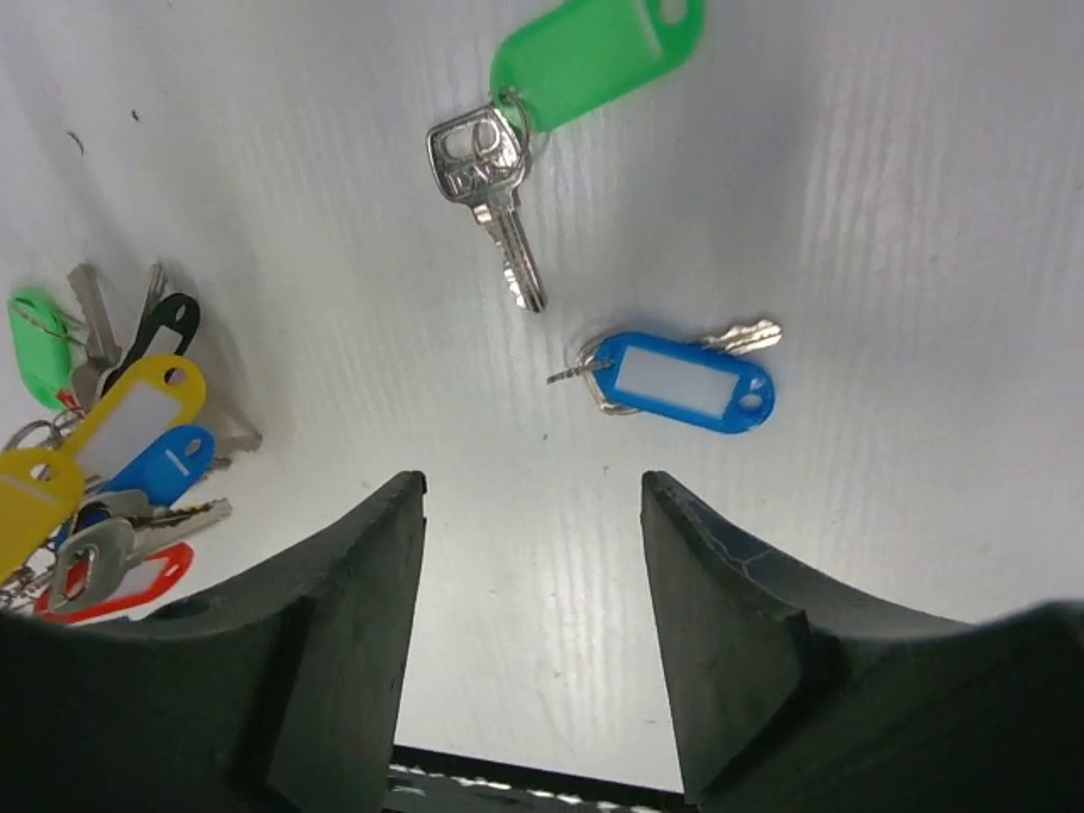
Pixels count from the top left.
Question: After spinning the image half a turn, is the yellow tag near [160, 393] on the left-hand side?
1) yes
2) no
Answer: 2

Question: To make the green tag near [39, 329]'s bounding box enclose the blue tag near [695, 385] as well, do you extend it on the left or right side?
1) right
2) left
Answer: 1

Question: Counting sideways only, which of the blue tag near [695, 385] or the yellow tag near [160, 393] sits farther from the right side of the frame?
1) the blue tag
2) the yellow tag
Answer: 2

